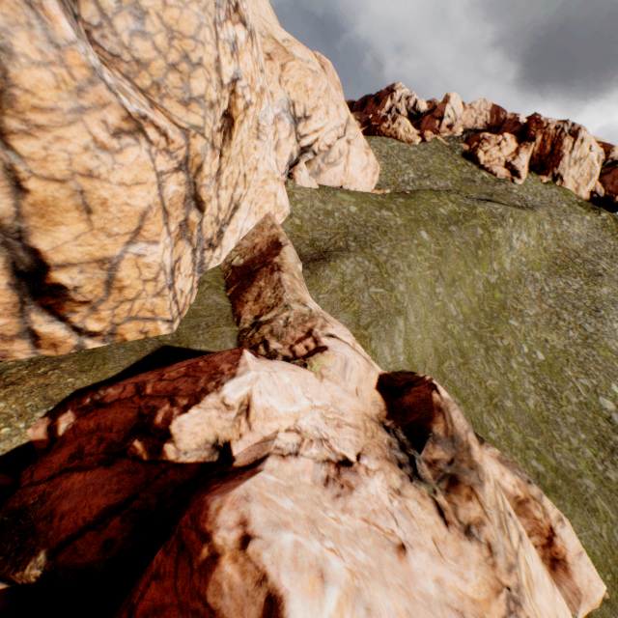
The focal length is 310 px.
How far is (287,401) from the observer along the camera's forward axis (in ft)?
35.4

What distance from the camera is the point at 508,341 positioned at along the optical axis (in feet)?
87.6

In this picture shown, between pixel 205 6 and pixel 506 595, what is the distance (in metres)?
20.4

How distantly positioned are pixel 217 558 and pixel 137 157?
10.6 meters

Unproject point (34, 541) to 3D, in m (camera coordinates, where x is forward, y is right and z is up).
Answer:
(7.02, -6.24, -5.28)

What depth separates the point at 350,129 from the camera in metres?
29.7

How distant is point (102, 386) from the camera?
35.9 ft

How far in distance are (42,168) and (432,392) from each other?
16.4 meters

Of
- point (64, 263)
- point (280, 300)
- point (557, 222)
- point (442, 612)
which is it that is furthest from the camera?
point (557, 222)

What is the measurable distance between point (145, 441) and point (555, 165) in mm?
80697

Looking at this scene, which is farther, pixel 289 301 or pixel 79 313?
pixel 289 301

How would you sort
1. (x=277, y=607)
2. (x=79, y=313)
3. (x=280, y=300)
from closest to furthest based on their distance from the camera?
1. (x=277, y=607)
2. (x=79, y=313)
3. (x=280, y=300)

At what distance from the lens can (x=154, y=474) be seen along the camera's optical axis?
8.01m

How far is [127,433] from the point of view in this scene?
8883 millimetres

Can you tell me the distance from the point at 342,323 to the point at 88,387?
485 inches

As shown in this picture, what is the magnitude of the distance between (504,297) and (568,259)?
21340mm

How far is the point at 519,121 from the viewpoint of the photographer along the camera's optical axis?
63.8 meters

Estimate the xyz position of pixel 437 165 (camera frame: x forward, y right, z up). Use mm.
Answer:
(56969, 23767, 26437)

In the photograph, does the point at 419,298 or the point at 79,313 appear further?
the point at 419,298

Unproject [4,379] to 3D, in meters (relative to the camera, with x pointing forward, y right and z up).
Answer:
(10.63, -10.48, -2.44)

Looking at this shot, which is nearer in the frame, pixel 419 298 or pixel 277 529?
pixel 277 529

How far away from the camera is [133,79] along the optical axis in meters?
9.53

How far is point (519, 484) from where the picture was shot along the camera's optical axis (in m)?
13.7
